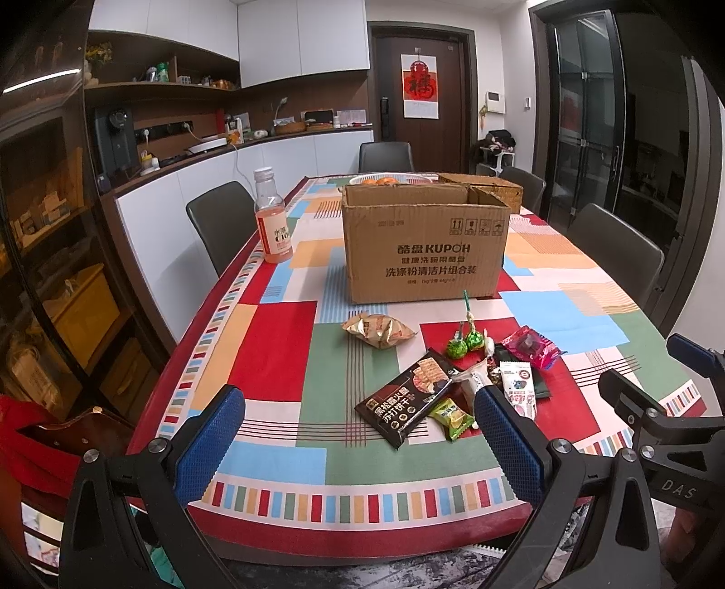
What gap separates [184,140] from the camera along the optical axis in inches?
54.59

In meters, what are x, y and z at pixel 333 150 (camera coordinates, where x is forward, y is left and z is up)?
(1.917, 0.203, 1.229)

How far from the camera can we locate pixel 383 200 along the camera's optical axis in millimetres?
453

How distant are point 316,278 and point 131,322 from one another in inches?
38.61

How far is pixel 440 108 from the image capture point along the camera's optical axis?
2.036 meters

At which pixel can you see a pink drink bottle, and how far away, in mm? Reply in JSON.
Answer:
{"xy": [273, 218], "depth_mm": 496}

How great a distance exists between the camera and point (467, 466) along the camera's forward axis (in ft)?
0.701

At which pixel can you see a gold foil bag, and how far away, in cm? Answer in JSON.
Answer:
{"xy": [379, 330], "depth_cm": 32.8}

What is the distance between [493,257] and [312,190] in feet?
2.875

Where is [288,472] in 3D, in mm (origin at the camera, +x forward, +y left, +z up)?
(221, 66, -153)

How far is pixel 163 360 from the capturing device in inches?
40.63

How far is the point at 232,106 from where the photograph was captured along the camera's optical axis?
1816mm

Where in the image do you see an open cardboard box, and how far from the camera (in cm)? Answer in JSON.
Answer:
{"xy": [424, 247], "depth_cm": 35.6}

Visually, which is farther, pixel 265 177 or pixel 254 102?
pixel 254 102

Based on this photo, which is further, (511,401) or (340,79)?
(340,79)

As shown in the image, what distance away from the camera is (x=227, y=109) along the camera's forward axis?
182.7 centimetres

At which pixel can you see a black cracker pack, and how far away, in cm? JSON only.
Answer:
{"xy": [410, 401], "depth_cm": 26.3}

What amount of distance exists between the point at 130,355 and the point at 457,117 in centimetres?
302.2

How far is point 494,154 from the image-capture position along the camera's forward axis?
1.898m

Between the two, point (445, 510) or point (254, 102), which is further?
point (254, 102)

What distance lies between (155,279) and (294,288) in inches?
30.63
